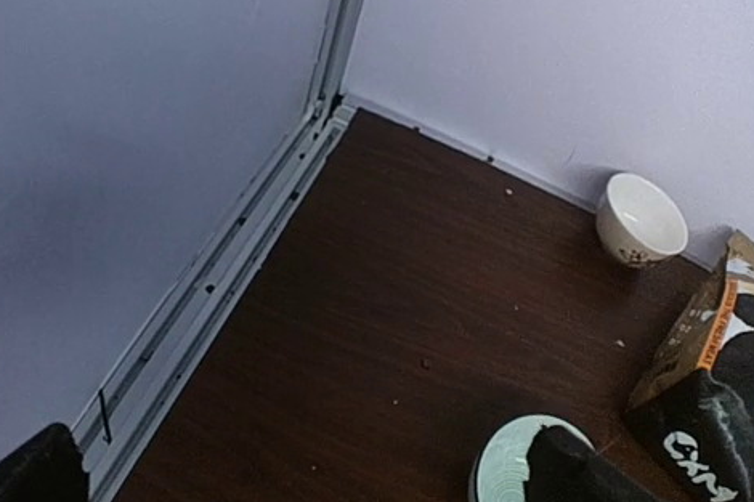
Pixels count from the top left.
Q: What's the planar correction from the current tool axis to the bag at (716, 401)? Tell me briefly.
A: Move the gripper 12.9 inches right and 7.9 inches down.
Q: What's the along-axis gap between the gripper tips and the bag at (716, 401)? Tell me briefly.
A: Estimated 6.2 inches.
